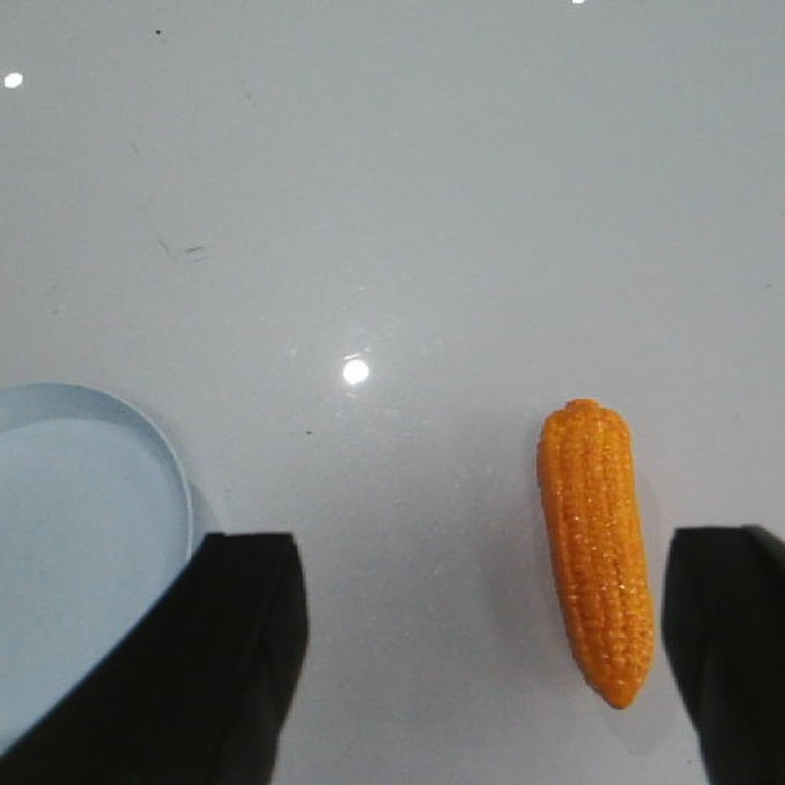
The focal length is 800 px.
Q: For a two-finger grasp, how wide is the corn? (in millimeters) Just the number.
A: 42
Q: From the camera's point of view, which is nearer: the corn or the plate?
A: corn
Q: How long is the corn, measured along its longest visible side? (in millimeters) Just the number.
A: 137
